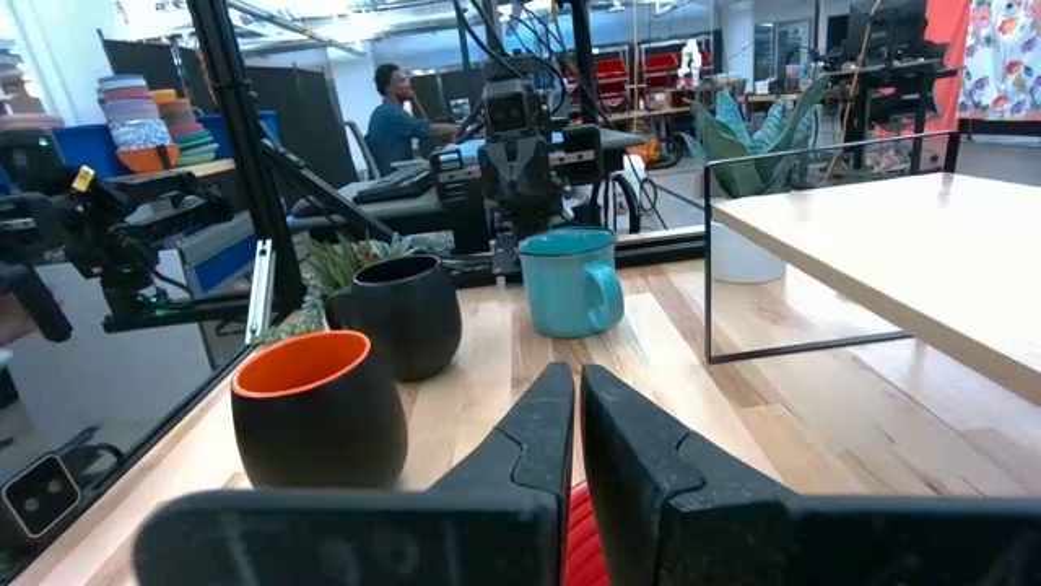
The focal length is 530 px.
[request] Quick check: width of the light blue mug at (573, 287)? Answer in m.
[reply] About 0.097 m
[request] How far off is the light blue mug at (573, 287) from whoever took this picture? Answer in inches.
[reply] About 21.1 in
